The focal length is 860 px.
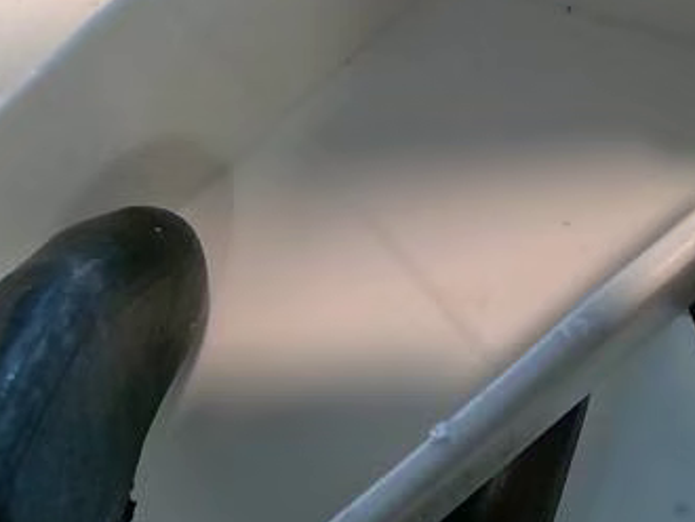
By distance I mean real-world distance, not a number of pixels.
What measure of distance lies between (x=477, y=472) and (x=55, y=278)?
3.8 centimetres

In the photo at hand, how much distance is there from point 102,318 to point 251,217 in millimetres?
46

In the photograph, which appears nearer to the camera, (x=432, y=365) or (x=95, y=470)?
(x=95, y=470)

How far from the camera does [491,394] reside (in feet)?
0.22

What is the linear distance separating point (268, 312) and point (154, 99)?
3.1 centimetres

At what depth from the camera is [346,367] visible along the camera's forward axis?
11.0cm

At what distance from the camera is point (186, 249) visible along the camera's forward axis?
0.10 m

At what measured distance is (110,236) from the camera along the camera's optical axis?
0.08 meters

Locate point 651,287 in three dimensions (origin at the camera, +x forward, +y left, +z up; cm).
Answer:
(6.9, -2.5, -0.2)

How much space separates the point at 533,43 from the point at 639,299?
0.06 m

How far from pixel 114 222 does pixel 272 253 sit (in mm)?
30

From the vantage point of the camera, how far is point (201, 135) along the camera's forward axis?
109mm

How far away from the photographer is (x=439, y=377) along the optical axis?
0.351ft

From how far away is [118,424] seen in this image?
3.13 inches

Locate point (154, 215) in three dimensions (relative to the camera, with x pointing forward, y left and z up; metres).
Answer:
(0.096, 0.021, 0.005)

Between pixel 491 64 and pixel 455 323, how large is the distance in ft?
0.12

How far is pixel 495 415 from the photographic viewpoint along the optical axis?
0.07 meters

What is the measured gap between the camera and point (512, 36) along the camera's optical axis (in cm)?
11.7

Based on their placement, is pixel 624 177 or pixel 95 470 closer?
pixel 95 470

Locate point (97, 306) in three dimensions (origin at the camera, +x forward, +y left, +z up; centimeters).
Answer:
(7.3, 2.1, -0.4)
